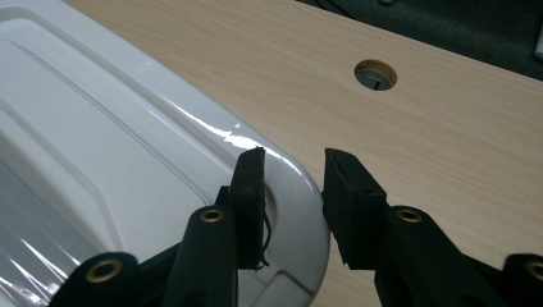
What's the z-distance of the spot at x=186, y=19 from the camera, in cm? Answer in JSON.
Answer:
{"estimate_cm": 36.2}
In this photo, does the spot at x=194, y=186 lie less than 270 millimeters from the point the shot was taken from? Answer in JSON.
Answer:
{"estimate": true}
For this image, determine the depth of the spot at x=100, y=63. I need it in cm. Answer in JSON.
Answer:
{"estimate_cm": 15.6}
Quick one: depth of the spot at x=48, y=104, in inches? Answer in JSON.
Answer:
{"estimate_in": 6.1}
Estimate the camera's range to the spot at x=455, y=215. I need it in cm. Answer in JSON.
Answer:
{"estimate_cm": 24.3}
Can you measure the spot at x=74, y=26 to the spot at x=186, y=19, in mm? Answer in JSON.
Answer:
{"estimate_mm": 218}
